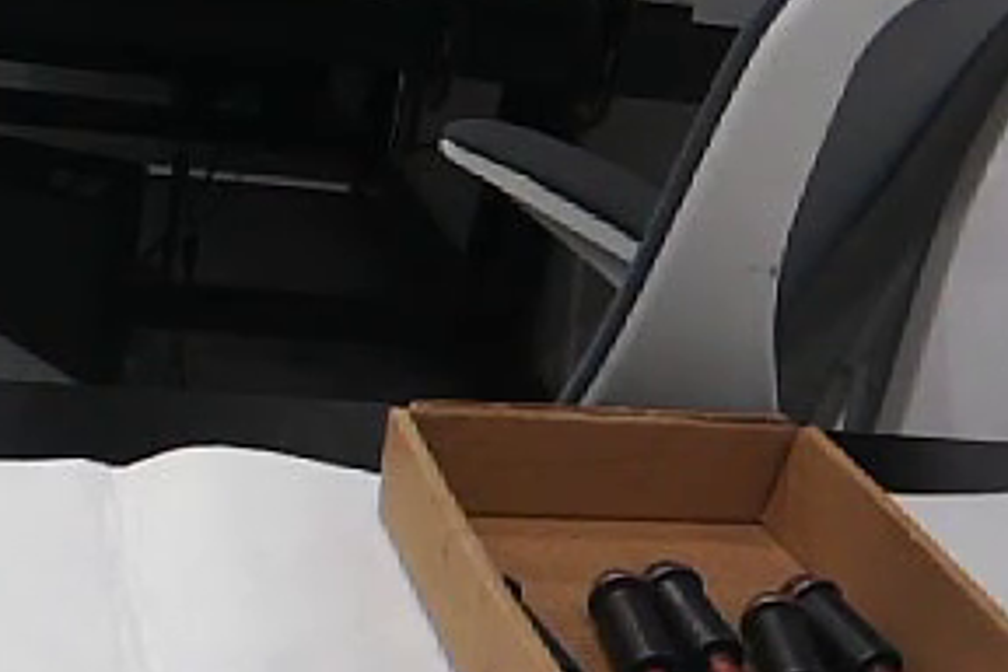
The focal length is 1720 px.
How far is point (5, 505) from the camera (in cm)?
53.8
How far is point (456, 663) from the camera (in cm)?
49.2
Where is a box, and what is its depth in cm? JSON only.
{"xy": [540, 498], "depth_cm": 58.6}
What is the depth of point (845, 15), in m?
0.601
